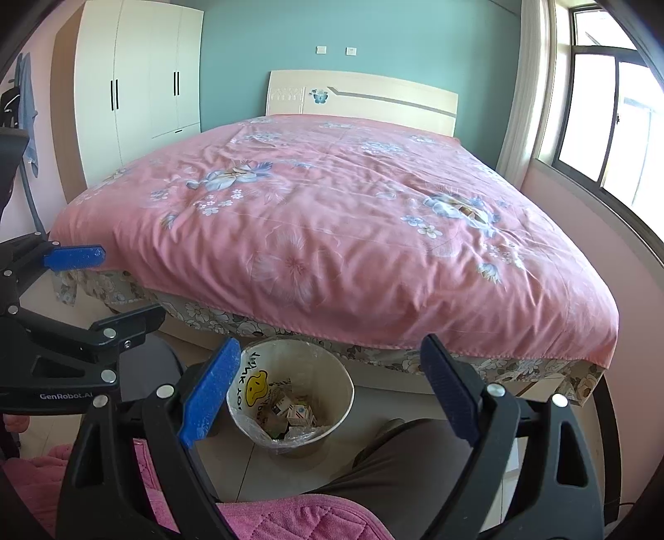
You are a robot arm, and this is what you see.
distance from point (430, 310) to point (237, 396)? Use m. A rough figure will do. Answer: 0.42 m
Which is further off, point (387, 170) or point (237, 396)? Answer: point (387, 170)
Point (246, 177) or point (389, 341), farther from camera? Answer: point (246, 177)
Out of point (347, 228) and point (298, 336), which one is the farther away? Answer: point (298, 336)
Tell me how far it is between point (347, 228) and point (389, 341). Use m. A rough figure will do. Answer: 0.20 m
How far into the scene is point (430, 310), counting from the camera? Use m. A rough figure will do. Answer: 0.37 m
